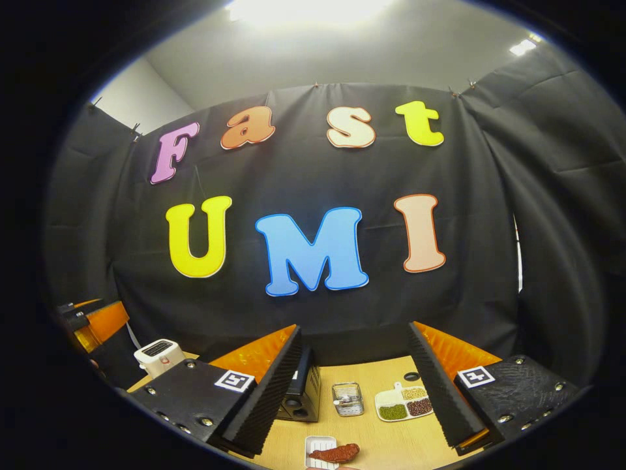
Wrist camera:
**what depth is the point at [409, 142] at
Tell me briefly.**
From the viewpoint of this photo, the point at [409, 142] is 656 millimetres away.

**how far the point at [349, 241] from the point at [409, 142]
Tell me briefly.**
A string stretched from the point at [349, 241] to the point at [409, 142] would measure 486 millimetres.

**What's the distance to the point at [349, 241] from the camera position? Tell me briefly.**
Seen from the camera, the point at [349, 241] lies at a depth of 660 millimetres.

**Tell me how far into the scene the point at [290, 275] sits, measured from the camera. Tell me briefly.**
The range from the camera to the point at [290, 275] is 675 millimetres.

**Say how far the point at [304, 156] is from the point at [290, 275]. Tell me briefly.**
The Euclidean distance from the point at [304, 156] to the point at [290, 275] measures 464 millimetres.

